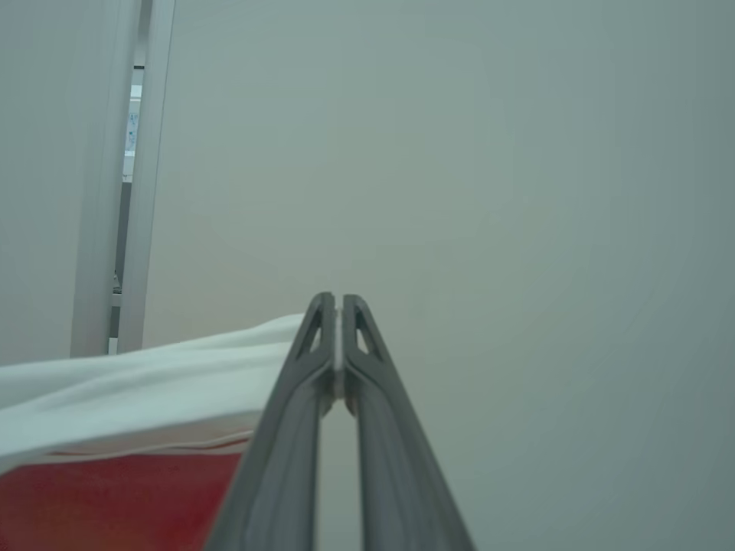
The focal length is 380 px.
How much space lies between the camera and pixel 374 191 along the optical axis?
50.6 cm

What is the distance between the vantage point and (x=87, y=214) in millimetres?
458

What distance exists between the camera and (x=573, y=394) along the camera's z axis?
0.522 m

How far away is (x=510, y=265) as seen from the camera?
20.48 inches

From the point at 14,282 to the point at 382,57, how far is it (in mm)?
575

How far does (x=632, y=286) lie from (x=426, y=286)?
11.03 inches

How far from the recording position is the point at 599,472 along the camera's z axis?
1.712 feet

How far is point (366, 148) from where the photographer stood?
50.8 centimetres

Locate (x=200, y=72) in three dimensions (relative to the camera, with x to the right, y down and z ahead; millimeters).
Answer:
(-226, -279, 488)

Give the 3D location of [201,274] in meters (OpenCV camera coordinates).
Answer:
(-0.216, -0.002, 0.473)

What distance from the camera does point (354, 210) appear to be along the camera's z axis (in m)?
0.502

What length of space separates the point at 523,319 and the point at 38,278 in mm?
637

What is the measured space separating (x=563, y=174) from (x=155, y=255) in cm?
55.4

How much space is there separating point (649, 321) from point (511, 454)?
26.1cm

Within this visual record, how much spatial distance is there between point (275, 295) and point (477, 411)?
11.79 inches

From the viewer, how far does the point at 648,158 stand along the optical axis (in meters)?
0.494

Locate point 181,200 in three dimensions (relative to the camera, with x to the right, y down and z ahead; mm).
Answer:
(-245, -101, 476)

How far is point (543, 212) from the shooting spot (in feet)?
1.736
